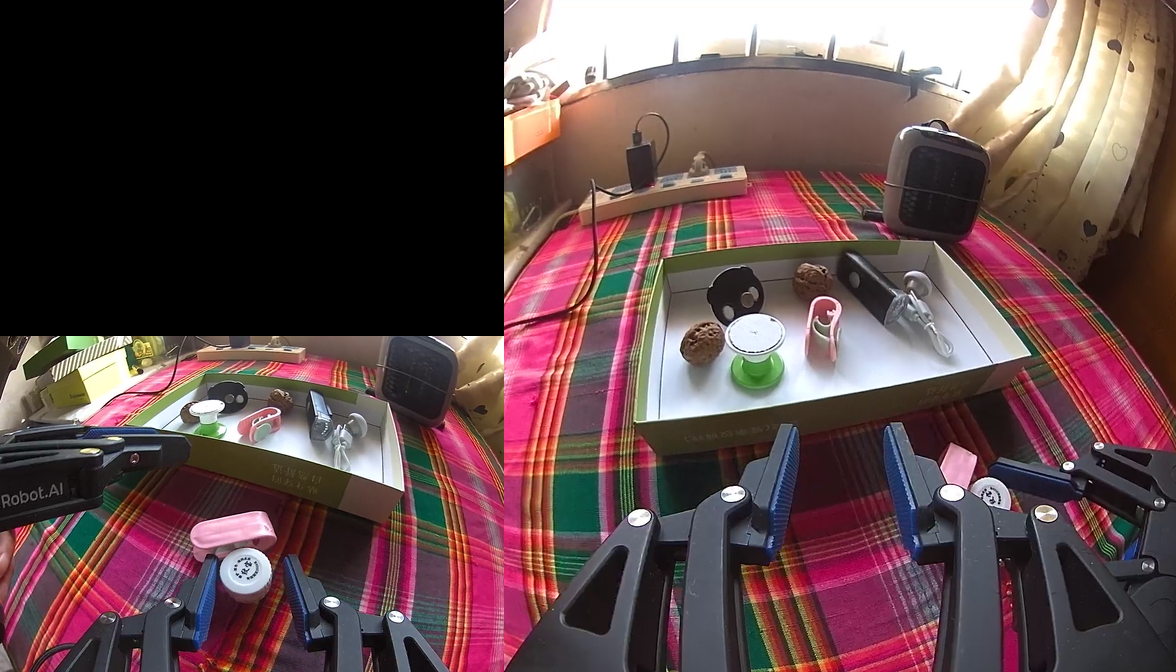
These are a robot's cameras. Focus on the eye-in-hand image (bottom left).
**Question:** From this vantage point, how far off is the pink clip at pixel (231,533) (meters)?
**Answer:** The depth is 0.120 meters.

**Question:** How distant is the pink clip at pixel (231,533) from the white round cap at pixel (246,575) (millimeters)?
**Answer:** roughly 24 millimeters

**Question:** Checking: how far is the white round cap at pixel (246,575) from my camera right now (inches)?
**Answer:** Around 4.3 inches.

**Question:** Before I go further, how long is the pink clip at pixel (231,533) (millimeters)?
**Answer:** I make the pink clip at pixel (231,533) about 47 millimeters.

